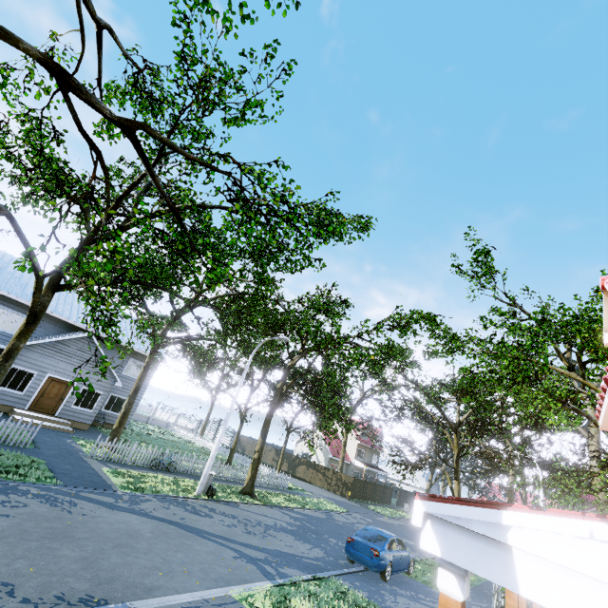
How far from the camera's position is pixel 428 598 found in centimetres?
1147

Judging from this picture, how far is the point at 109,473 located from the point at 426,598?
1394 cm

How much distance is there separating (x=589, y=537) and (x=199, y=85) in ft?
42.3

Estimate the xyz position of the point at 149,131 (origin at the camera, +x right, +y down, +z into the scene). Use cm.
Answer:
(-265, -296, 523)

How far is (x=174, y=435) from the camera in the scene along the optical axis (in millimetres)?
34031

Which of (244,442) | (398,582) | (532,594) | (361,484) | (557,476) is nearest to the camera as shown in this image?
(532,594)

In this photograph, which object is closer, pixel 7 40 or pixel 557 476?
pixel 7 40

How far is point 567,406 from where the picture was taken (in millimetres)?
10383

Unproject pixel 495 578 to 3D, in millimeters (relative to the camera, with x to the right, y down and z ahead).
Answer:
(1147, 1642, 1821)

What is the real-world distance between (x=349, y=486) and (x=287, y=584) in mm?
28088

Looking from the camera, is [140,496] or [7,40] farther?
[140,496]

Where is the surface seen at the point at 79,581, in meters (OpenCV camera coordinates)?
(-4.59, 5.67, 6.21)

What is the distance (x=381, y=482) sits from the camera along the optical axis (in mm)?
52781

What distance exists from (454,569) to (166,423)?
43.8 metres

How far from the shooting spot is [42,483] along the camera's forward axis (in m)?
10.5

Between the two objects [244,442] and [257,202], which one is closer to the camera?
[257,202]

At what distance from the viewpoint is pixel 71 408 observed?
19.9 meters

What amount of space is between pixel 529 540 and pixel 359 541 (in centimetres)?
1351

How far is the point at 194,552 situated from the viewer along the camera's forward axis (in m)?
9.13

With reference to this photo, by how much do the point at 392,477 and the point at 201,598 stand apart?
188 feet

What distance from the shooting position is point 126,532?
29.3 ft

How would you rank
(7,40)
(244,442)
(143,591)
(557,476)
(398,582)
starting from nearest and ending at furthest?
(7,40), (143,591), (398,582), (557,476), (244,442)

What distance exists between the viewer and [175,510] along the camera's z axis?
1208 cm
